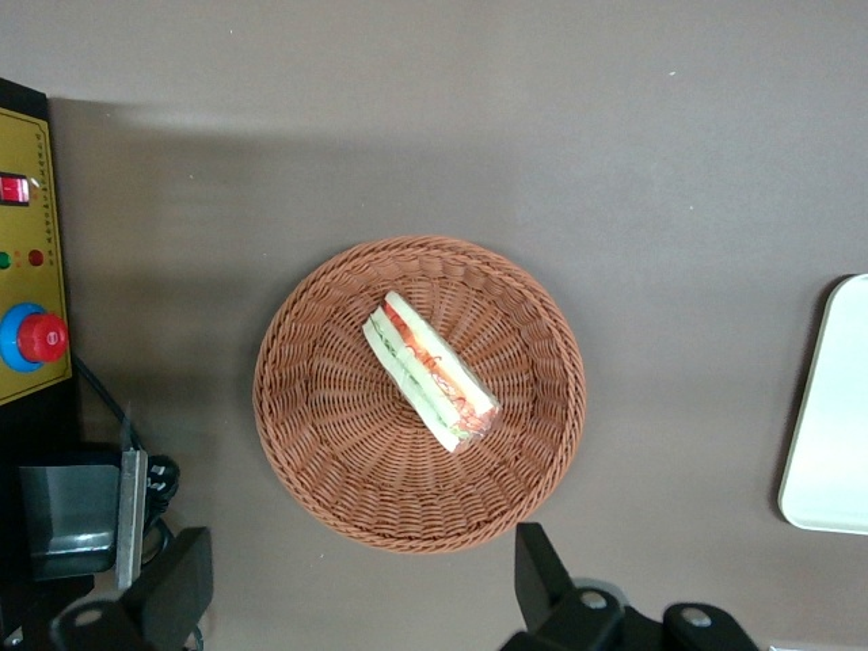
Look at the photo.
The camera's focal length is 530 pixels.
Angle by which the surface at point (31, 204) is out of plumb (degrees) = 5 degrees
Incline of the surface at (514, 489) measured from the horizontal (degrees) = 54 degrees
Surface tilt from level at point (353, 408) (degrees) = 3 degrees
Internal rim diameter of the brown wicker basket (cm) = 27.3cm
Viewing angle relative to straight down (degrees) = 9 degrees
